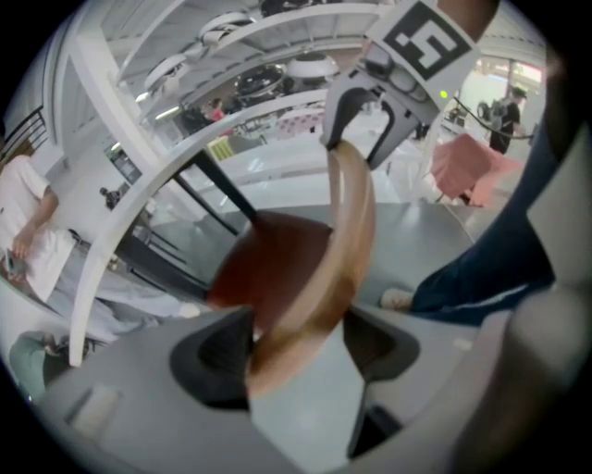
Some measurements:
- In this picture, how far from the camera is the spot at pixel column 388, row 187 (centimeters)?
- 119.9cm
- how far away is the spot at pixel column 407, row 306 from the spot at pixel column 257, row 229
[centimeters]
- 73.5cm
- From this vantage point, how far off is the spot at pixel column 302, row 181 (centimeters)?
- 147.7cm
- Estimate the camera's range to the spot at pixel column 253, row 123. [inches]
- 143.5in
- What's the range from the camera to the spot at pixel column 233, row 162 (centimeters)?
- 119.3cm
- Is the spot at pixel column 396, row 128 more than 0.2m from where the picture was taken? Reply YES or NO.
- NO
